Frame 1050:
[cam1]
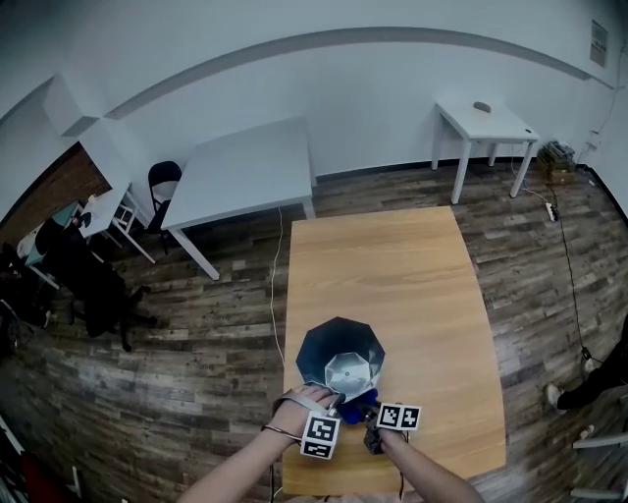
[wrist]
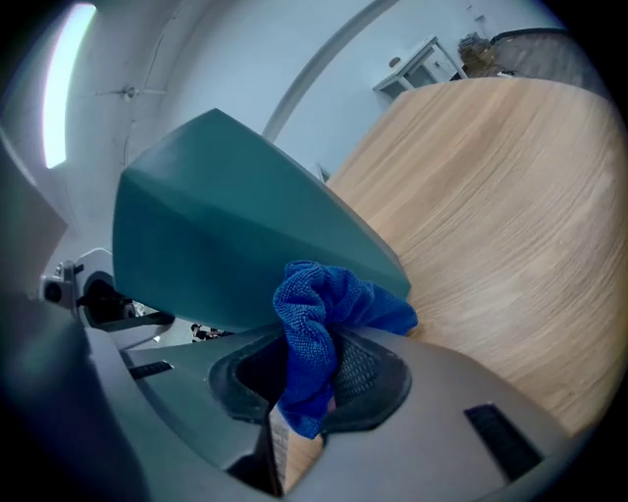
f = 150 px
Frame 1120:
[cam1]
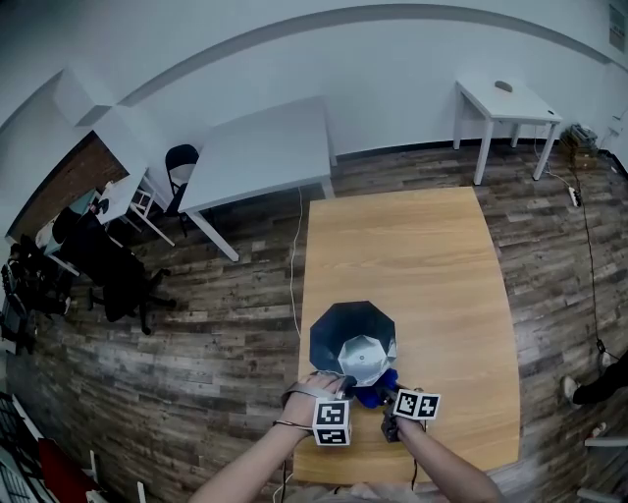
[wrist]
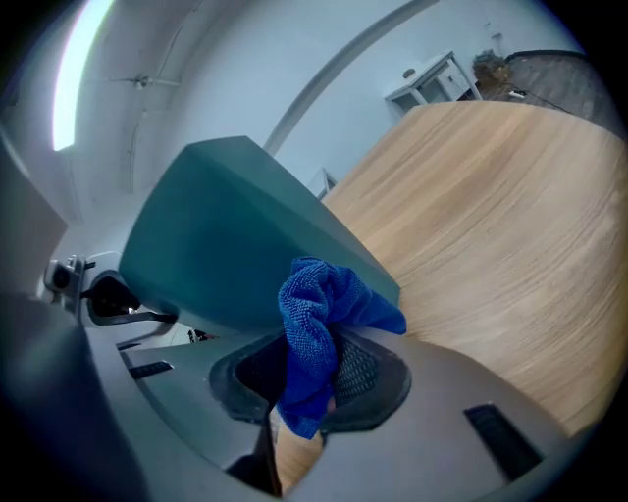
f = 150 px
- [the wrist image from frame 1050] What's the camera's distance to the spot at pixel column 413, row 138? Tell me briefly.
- Depth: 30 centimeters.
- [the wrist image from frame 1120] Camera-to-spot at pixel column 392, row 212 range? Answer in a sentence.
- Its depth is about 31 centimeters.
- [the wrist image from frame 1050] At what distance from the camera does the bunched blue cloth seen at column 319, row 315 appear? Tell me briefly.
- 8 centimeters or so.
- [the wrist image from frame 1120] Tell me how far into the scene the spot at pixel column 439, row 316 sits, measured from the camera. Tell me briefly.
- About 15 centimeters.
